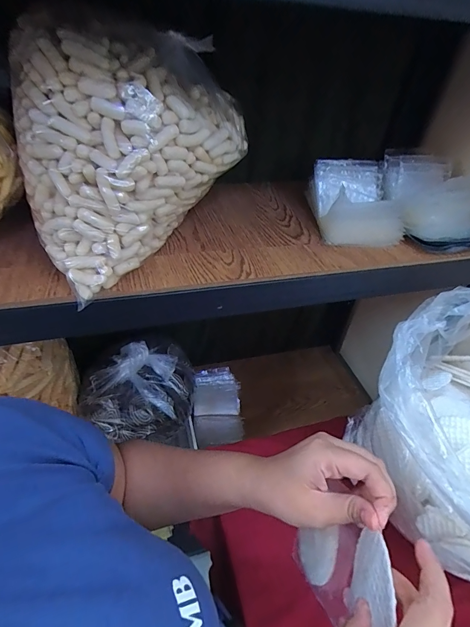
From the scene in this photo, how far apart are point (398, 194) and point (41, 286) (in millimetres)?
553

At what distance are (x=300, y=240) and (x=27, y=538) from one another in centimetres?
44.0

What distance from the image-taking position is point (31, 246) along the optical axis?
42.0 cm

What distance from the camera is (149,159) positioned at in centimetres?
33.1

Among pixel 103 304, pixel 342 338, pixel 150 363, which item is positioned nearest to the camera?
pixel 103 304

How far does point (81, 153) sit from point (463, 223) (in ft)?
1.734

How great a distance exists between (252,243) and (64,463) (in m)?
0.346

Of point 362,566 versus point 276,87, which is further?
point 276,87

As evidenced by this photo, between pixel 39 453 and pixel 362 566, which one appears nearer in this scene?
pixel 39 453

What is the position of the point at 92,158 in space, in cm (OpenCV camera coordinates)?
(-13.7, -14.9, 31.9)

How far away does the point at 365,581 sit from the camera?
24.4cm

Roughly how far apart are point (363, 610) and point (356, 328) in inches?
31.52

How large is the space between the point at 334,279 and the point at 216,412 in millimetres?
490

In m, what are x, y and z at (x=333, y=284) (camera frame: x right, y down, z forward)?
(0.129, -0.039, 0.443)

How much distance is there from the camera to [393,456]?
0.382 meters

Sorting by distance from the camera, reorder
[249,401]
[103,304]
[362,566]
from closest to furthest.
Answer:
[362,566] < [103,304] < [249,401]

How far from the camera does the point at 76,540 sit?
7.71 inches

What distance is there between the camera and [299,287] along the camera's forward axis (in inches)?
16.88

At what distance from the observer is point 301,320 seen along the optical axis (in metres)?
0.927

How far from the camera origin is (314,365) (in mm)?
962

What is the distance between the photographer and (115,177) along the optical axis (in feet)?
1.076

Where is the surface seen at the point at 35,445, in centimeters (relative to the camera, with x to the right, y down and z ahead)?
(-12.5, 8.3, 21.0)
